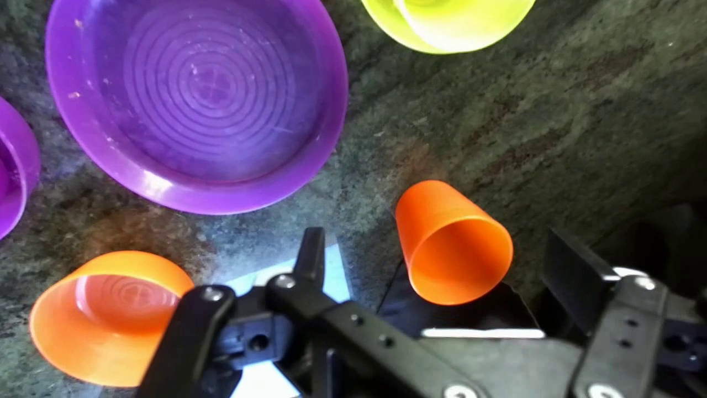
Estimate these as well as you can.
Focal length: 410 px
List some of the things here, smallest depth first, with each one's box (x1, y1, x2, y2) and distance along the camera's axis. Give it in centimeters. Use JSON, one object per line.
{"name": "purple plastic cup", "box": [0, 97, 40, 239], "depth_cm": 24.3}
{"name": "purple plastic cup", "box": [46, 0, 348, 214], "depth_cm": 28.7}
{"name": "orange plastic cup", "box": [395, 180, 513, 305], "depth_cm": 33.7}
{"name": "orange plastic cup", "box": [29, 251, 194, 387], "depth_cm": 35.8}

